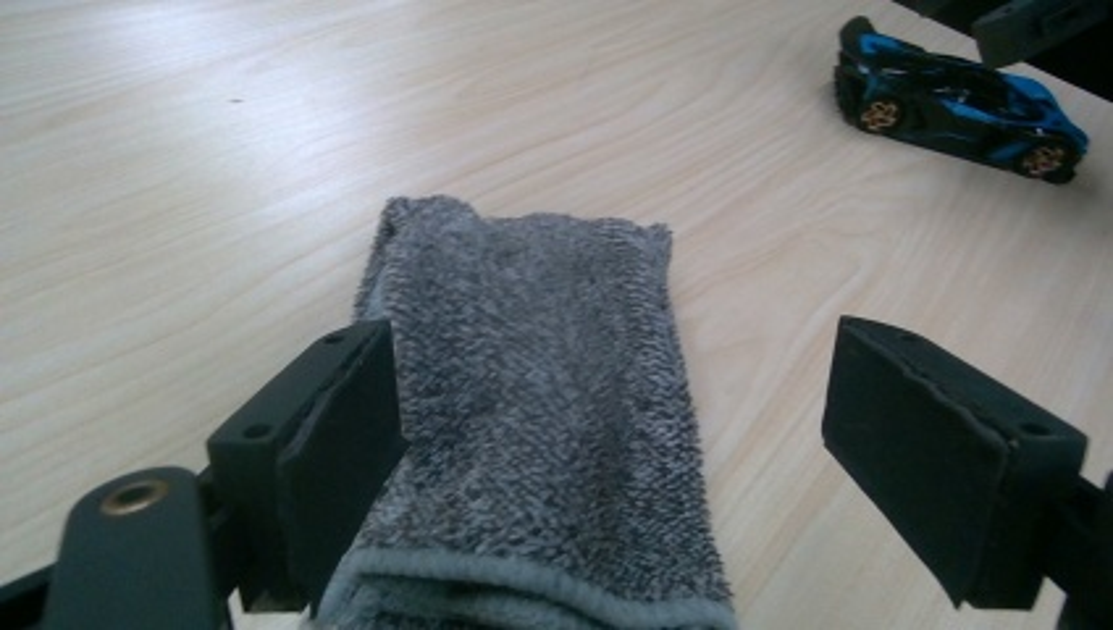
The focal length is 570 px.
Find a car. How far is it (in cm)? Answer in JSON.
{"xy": [917, 98], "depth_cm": 30.0}
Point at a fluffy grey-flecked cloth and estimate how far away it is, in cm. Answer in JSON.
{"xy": [534, 531], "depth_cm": 11.2}
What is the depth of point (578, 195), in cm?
24.7
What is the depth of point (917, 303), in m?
0.24
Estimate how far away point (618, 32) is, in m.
0.35
